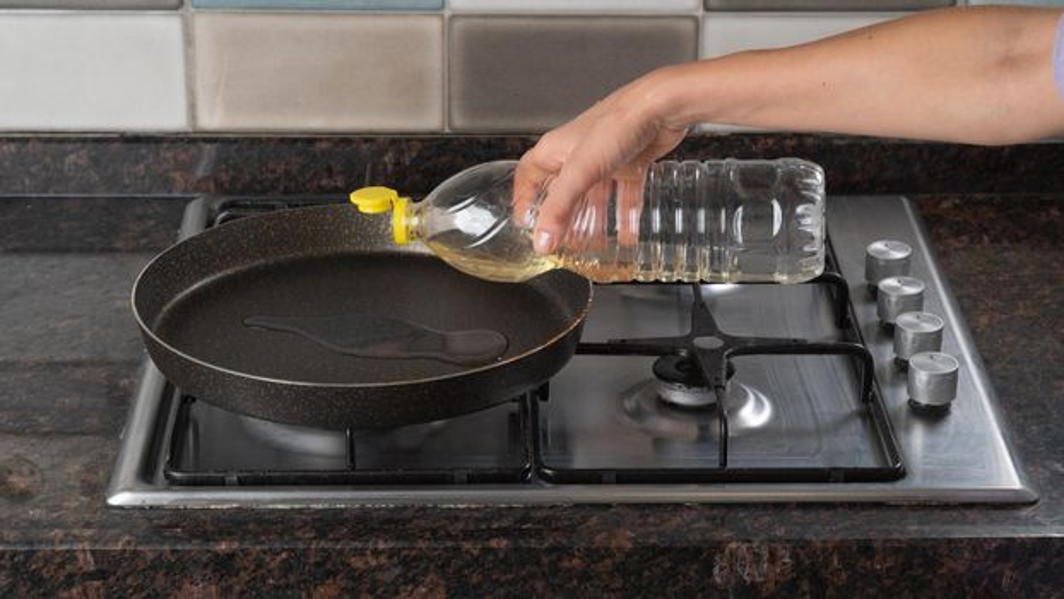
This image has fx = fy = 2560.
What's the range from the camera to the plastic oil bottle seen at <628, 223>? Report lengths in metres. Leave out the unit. 1.672
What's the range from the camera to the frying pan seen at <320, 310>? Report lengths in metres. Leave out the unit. 1.656
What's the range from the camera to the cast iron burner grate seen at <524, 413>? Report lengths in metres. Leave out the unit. 1.556
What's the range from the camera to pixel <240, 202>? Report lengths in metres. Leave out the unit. 1.824
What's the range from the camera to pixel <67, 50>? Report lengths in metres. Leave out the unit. 1.827
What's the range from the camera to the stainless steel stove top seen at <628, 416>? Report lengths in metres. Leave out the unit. 1.585
